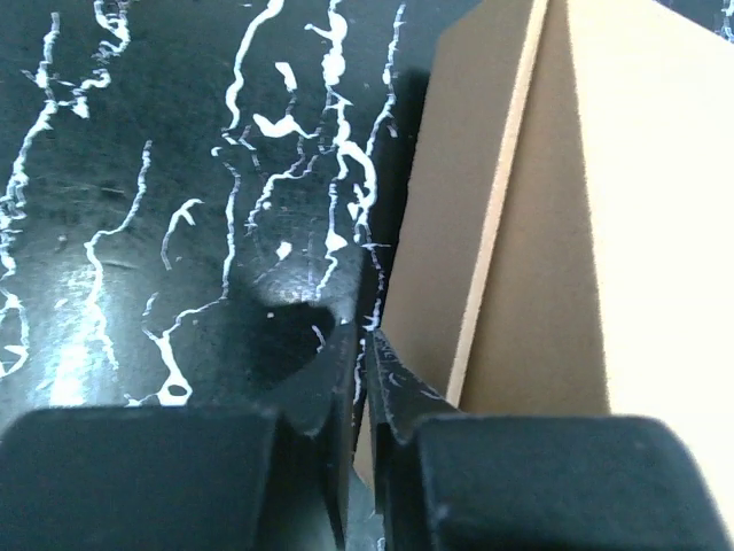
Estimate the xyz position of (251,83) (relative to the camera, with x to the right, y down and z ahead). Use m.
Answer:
(-0.044, -0.075, 0.169)

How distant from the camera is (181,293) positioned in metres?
0.164

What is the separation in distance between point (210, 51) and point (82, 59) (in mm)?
42

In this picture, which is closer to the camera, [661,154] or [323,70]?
[661,154]

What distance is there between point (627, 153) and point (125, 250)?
169 mm

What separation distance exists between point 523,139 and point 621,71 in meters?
0.040

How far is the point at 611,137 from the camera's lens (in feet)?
0.437

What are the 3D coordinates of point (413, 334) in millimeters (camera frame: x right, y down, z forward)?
(16, 20, 162)

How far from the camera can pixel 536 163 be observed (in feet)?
0.438

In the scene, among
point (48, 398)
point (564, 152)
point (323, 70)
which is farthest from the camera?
point (323, 70)

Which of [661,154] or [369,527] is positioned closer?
[661,154]

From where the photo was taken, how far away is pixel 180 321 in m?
0.164

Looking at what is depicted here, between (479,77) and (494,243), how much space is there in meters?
0.059

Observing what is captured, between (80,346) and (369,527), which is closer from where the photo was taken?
(80,346)

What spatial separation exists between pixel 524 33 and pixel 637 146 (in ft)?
0.162

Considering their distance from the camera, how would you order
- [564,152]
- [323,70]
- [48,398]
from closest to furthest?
[564,152], [48,398], [323,70]

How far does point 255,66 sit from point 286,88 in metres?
0.014

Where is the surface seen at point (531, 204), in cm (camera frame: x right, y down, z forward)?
(4.8, -2.2, 13.2)

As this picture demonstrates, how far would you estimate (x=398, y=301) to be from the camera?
17.6cm

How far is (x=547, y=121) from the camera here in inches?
5.25

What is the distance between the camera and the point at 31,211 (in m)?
0.148

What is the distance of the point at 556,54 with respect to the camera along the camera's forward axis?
13.4cm

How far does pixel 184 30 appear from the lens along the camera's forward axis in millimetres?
161
